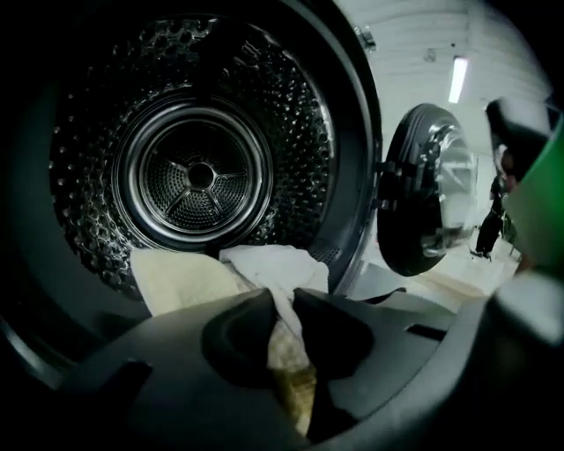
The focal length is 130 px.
* **the point at <368, 139> distance to camera:** 18cm
* **camera range to the point at <398, 167>:** 18cm
* **the point at <179, 237> to the point at <254, 210> straight line:** 31cm
* **estimated 3D distance, the point at <228, 227> to the point at <313, 188>:** 37cm
* **the point at <179, 237> range from camera:** 40cm
* **distance camera to the point at <228, 227>:** 53cm
* **Euclidean the point at <368, 139>–the point at <398, 167>:** 8cm
